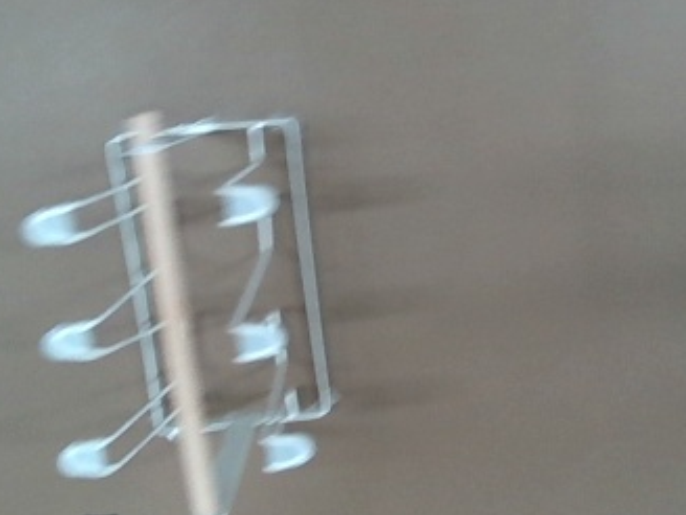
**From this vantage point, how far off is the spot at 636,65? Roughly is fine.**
About 59 cm.

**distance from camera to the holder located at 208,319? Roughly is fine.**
It's 64 cm away.

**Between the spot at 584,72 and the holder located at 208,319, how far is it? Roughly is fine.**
They're about 34 cm apart.

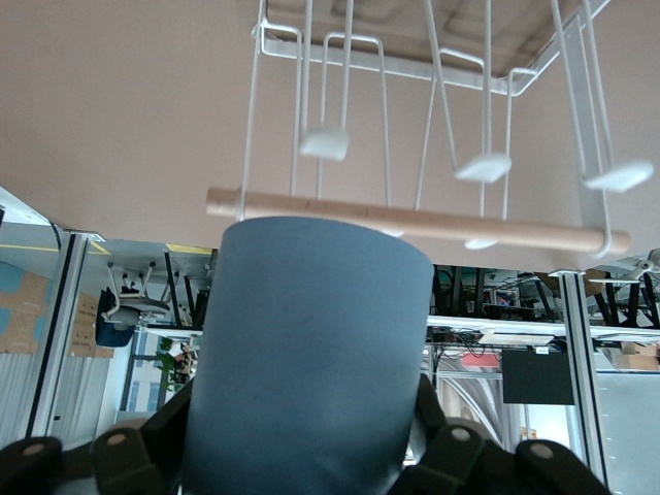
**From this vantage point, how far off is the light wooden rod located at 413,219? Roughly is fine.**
About 22 cm.

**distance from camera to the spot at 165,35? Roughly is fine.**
It's 32 cm away.

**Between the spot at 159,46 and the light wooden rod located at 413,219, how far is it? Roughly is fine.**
They're about 27 cm apart.

